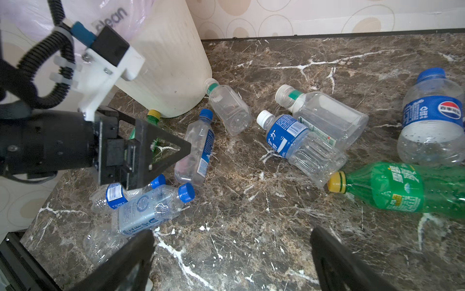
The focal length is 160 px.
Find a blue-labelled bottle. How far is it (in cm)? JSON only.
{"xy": [296, 142], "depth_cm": 26.2}
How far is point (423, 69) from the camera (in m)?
0.31
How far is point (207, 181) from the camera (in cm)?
34.7
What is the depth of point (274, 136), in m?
0.28
